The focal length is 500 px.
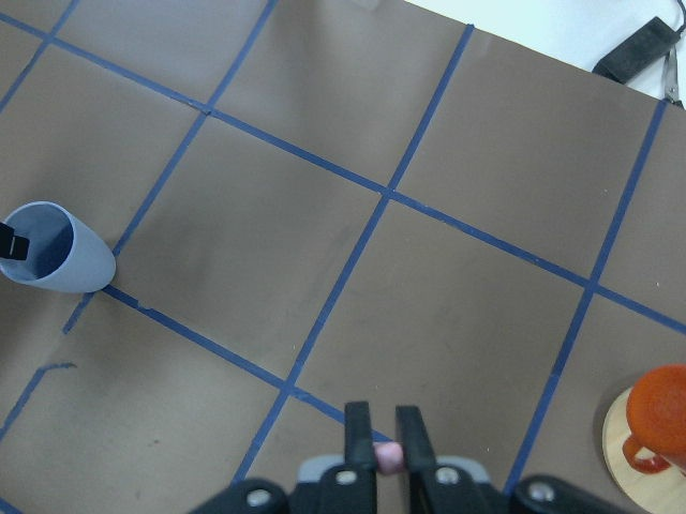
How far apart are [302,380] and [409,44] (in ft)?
1.360

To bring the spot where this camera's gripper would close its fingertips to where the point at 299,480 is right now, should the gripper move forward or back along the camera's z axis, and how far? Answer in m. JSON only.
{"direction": "back", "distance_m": 0.037}

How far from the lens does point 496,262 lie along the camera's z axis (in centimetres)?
53.1

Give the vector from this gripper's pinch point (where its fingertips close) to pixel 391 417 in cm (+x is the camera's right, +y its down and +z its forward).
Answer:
(3.2, 10.5, 34.1)

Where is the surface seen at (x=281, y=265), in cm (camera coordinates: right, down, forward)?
(-7.5, 1.2, 54.6)

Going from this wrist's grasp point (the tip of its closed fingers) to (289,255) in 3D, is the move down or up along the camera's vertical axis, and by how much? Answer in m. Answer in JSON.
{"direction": "up", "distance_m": 0.058}

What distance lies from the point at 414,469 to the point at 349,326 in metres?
0.404

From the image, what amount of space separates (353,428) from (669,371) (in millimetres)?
325

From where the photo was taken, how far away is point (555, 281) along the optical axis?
52.3cm

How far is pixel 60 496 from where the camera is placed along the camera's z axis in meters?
0.502

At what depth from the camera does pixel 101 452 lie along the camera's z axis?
51.0 cm

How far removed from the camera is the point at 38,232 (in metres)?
0.499

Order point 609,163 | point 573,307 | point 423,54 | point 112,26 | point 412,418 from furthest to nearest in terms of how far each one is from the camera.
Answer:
point 112,26 → point 423,54 → point 609,163 → point 573,307 → point 412,418

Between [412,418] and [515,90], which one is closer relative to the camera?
[412,418]

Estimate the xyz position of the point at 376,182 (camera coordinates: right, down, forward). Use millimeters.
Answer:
(31, -81, 561)

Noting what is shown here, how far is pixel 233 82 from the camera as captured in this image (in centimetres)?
60.4

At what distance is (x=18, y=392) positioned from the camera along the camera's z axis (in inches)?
20.85

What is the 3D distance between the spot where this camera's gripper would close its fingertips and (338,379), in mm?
361

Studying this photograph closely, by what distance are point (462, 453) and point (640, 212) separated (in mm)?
319

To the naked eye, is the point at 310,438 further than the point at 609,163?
No

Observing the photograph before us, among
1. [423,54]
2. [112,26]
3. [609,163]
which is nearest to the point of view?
[609,163]

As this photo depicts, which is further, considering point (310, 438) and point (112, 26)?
point (112, 26)

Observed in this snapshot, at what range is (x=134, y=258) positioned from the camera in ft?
1.832

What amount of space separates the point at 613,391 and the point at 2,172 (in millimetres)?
729

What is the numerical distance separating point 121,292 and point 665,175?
61.4cm

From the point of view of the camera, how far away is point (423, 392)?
505 mm

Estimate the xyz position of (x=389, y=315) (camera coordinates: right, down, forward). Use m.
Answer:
(0.043, 0.065, 0.525)
